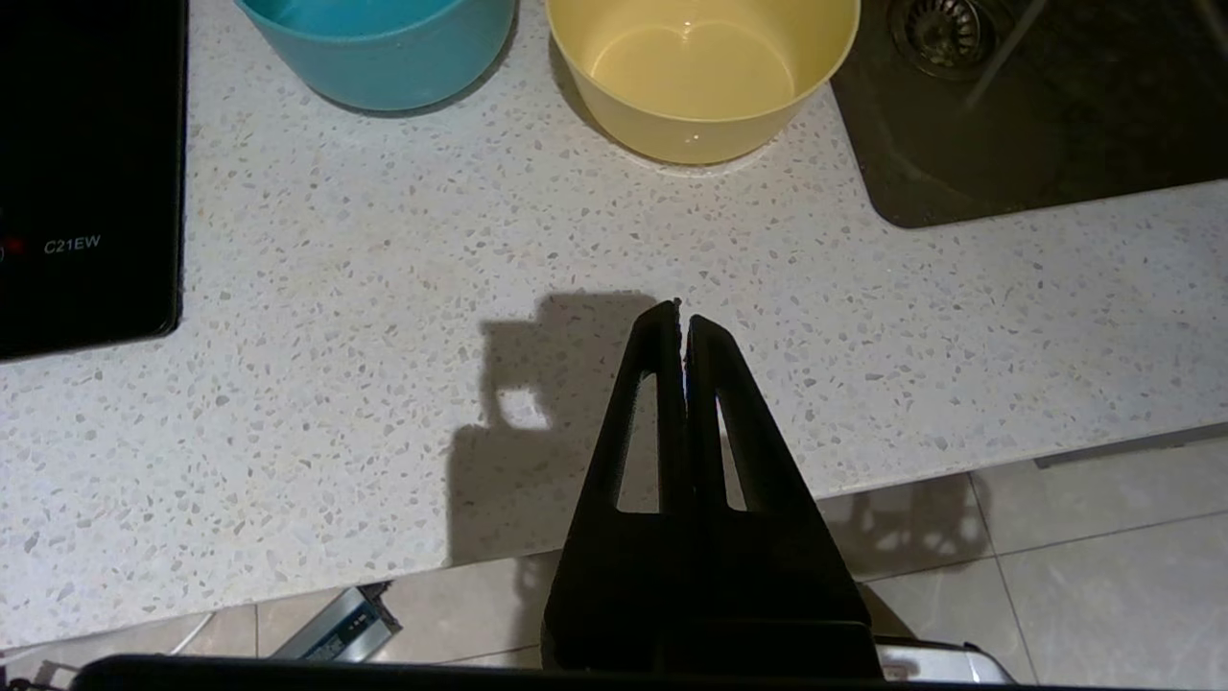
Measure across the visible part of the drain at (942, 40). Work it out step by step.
Actual size ≈ 5.4 cm
Edge pixels: (894, 40), (997, 40)
Size in pixels = 997 − 894 = 103 px
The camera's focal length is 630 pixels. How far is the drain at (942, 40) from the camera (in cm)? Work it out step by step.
Distance from the camera = focal length × actual size ÷ size in pixels = 630 × 5.4 ÷ 103 = 33.0 cm
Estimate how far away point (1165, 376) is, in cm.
26.5
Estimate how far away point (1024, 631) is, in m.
0.96
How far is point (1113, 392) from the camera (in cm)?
26.3
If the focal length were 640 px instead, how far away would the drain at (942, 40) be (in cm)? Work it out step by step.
Distance from the camera = focal length × actual size ÷ size in pixels = 640 × 5.4 ÷ 103 = 33.6 cm
